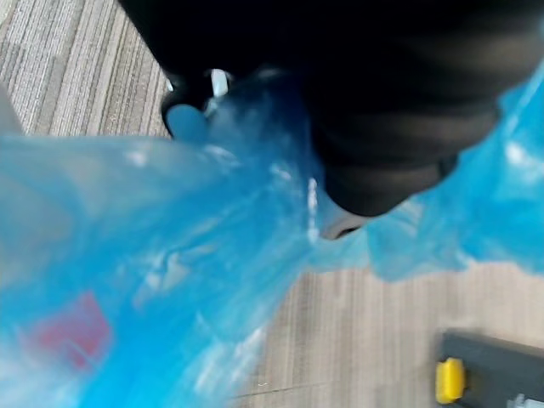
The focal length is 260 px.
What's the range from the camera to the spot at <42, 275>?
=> Roughly 8.7cm.
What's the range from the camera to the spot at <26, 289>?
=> Roughly 10.9cm.
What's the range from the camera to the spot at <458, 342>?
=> Roughly 78.9cm.
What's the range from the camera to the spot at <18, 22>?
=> Roughly 44.0cm.
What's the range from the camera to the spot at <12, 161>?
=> Roughly 9.0cm.
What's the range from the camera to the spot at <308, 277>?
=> Roughly 67.2cm.
